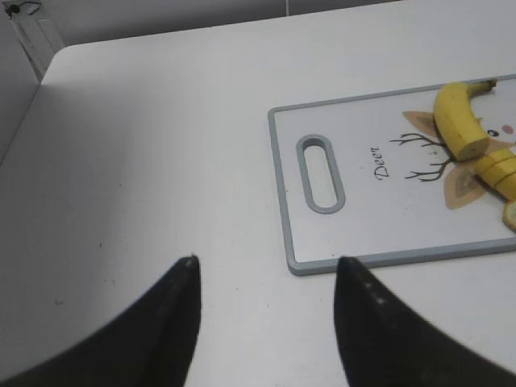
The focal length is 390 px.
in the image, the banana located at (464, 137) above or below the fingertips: above
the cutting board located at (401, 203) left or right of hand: right
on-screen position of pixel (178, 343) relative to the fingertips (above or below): below
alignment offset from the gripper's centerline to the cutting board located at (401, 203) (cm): right by 14, down by 9
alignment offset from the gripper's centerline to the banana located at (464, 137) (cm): right by 20, down by 3
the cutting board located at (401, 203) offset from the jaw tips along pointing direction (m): 0.26
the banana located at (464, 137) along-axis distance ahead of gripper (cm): 29
